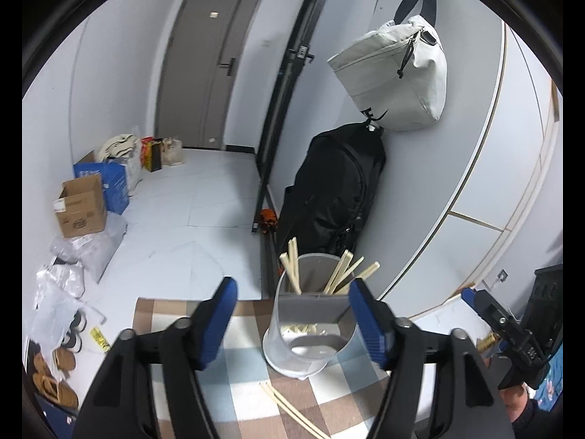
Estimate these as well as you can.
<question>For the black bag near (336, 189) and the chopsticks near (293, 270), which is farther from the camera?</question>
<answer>The black bag is more distant.</answer>
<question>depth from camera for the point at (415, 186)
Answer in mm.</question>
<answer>Looks like 380 mm.</answer>
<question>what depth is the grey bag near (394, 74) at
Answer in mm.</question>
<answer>Roughly 245 mm from the viewpoint.</answer>
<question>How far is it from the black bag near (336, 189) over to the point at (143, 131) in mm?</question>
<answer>2259 mm</answer>
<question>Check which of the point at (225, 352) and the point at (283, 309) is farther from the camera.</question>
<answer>The more distant is the point at (225, 352).</answer>
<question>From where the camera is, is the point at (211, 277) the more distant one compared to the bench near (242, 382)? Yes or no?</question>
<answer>yes</answer>
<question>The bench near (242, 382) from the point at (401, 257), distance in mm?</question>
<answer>398 mm</answer>
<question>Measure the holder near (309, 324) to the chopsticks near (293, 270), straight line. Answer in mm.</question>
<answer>Looks like 98 mm.</answer>
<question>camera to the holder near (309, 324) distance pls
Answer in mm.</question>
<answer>About 279 mm from the camera.</answer>
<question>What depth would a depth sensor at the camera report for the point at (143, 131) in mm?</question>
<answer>Roughly 1605 mm from the viewpoint.</answer>
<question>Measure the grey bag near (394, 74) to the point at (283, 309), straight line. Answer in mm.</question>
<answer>They're about 403 mm apart.</answer>
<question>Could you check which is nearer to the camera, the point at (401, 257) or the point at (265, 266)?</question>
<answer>That would be the point at (401, 257).</answer>
